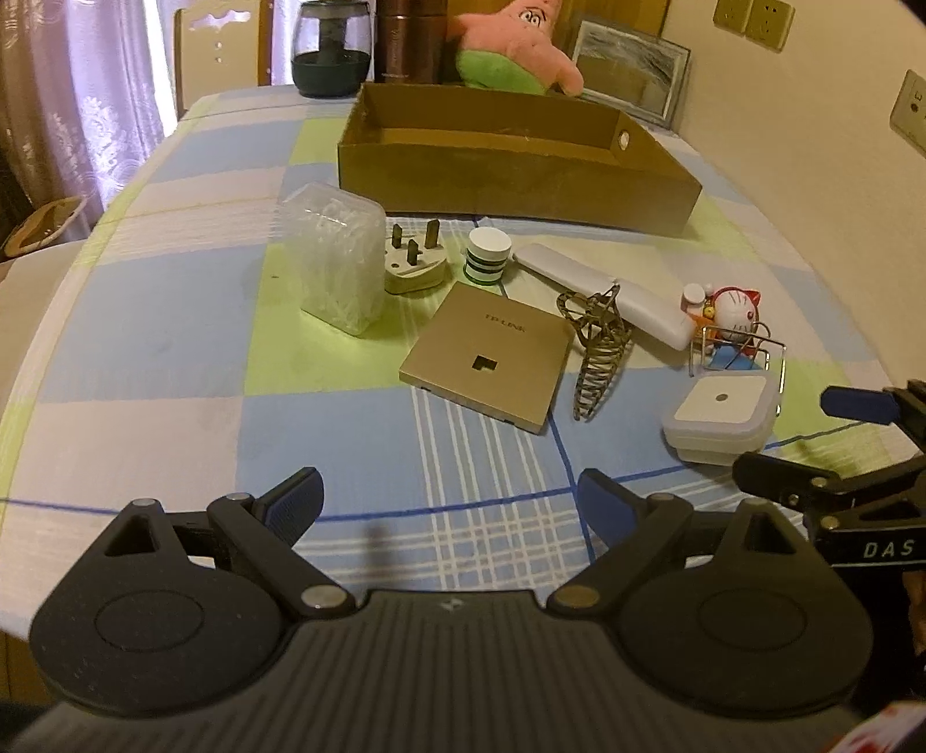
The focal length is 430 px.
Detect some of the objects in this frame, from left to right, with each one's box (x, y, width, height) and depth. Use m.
white plastic container: [278, 183, 108, 153]; 0.208 m
glass kettle: [291, 0, 81, 97]; 0.493 m
brown cardboard box: [338, 83, 363, 152]; 0.301 m
brown cardboard box: [399, 283, 175, 150]; 0.252 m
pink starfish plush toy: [447, 0, 136, 96]; 0.501 m
white plastic container: [464, 227, 48, 59]; 0.287 m
metal hair clip: [557, 284, 75, 136]; 0.272 m
white plastic container: [663, 370, 117, 96]; 0.198 m
cat figurine: [711, 287, 49, 56]; 0.262 m

